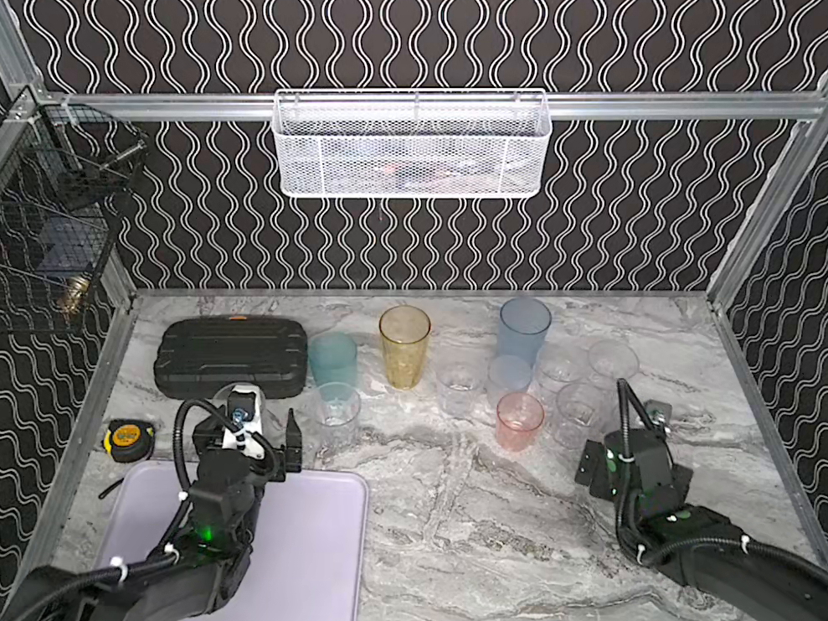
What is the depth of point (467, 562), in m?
0.896
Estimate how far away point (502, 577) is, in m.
0.884
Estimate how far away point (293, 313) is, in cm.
120.0
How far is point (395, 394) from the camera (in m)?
1.076
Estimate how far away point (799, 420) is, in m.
1.023
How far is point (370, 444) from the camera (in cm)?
102.3
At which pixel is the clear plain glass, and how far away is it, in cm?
(461, 377), 107.5 cm
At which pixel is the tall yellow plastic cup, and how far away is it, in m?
(404, 333), 0.996 m
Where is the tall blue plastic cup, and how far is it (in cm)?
(524, 322), 99.4 cm
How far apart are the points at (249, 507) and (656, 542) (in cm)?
44.2
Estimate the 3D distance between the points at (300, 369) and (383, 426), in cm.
16.9
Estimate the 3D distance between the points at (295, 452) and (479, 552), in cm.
31.0
